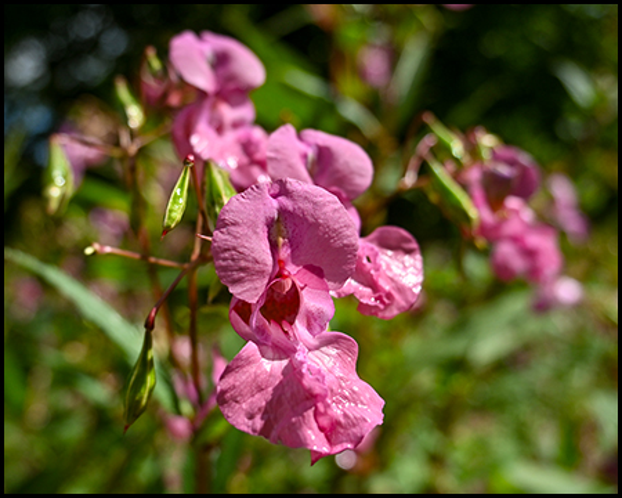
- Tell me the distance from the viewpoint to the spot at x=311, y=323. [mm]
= 118
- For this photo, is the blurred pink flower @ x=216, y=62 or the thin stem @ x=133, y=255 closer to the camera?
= thin stem
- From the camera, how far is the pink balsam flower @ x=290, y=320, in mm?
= 120
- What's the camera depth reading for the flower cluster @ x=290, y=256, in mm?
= 116
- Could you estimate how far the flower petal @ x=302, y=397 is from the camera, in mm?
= 109
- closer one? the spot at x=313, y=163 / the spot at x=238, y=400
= spot at x=238, y=400
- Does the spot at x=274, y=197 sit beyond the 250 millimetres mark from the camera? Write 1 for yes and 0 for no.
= 0
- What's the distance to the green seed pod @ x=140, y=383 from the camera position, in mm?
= 119
